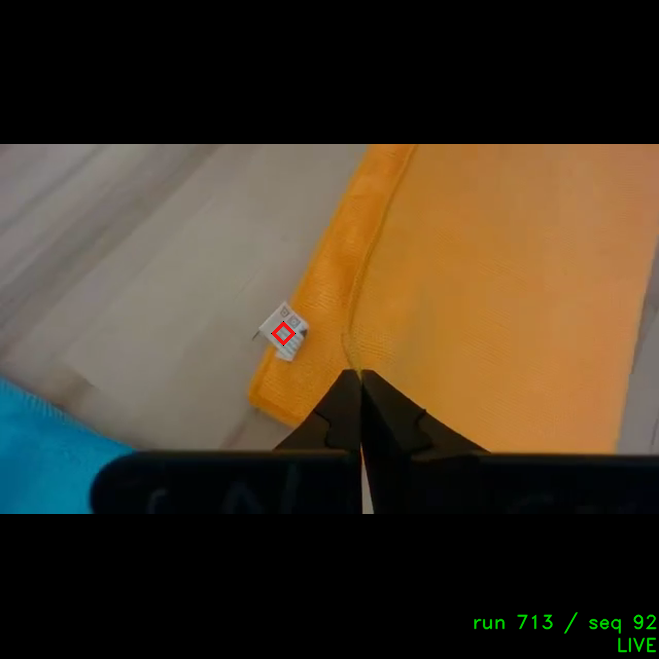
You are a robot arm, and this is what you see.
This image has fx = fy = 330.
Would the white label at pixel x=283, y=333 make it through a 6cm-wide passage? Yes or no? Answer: yes
